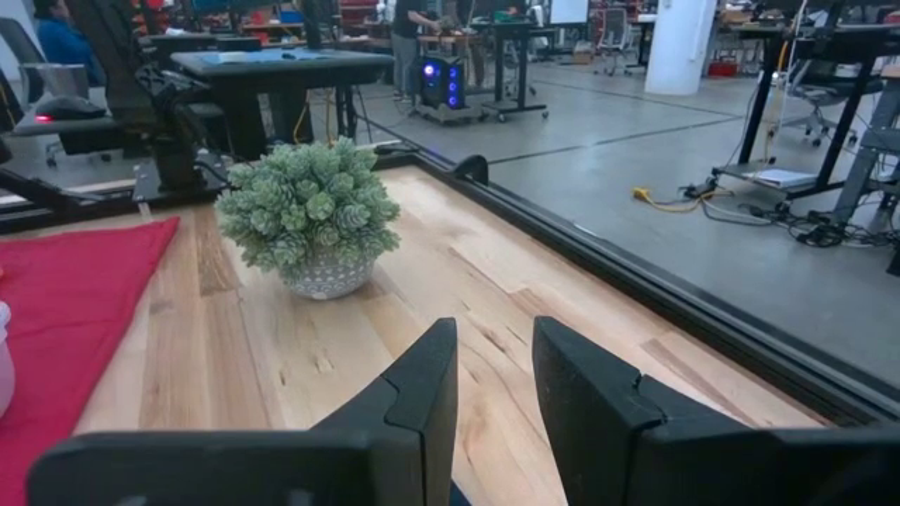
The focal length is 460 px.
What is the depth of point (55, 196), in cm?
59.6
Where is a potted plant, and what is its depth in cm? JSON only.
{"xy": [307, 210], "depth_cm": 35.4}
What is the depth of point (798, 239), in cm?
233.2
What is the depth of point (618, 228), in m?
2.489
